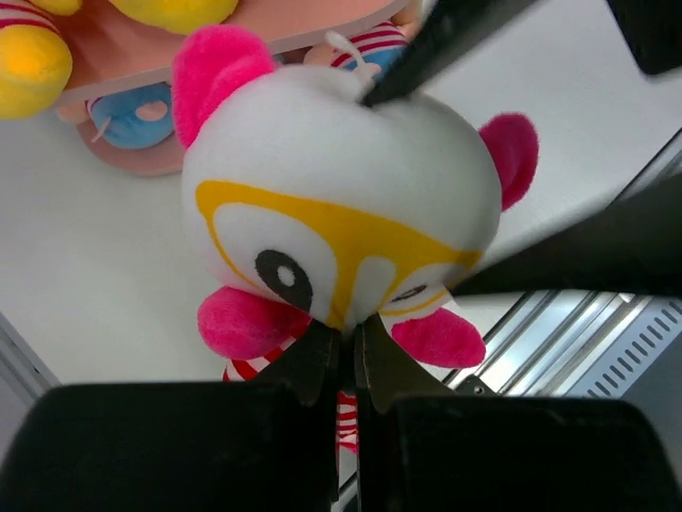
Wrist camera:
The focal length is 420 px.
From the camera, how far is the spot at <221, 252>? 12.1 centimetres
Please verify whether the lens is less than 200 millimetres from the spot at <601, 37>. no
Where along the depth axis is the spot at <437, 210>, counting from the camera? 10.5 centimetres
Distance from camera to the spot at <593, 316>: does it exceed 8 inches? yes
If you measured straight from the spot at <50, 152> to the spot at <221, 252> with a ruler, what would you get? 50.2 centimetres
